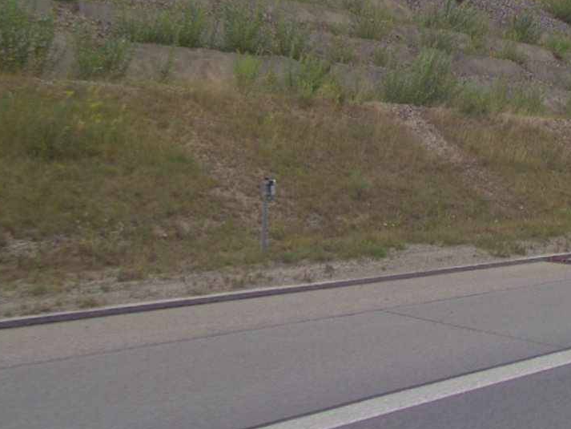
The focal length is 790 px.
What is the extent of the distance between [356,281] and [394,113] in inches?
337

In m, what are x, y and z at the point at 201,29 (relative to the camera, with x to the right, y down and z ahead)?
(-2.20, -4.77, 21.49)

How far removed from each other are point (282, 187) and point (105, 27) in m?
8.34

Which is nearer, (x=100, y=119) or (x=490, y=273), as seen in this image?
(x=490, y=273)

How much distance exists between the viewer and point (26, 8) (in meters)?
17.1

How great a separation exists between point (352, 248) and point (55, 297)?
448cm

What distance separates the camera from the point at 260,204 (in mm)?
12553

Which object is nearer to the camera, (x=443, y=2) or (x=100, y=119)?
(x=100, y=119)

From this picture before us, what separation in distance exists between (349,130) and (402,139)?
1.29 metres

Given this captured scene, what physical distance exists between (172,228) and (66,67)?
6.33 m

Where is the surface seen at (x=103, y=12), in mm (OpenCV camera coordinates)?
(-4404, -4785, 19971)

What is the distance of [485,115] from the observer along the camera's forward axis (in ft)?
65.4

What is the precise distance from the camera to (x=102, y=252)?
10187 mm

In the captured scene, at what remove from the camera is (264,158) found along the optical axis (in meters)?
14.0

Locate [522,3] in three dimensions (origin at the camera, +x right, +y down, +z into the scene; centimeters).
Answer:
(1328, -1136, 4270)

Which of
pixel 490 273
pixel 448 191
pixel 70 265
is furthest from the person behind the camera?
pixel 448 191

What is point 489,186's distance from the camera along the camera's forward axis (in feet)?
53.4

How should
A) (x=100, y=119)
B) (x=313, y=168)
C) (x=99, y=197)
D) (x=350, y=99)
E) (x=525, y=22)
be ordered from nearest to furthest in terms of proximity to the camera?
1. (x=99, y=197)
2. (x=100, y=119)
3. (x=313, y=168)
4. (x=350, y=99)
5. (x=525, y=22)

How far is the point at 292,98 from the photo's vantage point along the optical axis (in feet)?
55.8

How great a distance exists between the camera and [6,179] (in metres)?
11.0

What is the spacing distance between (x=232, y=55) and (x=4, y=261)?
35.4ft

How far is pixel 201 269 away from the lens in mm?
9975

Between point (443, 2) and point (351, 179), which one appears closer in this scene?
point (351, 179)
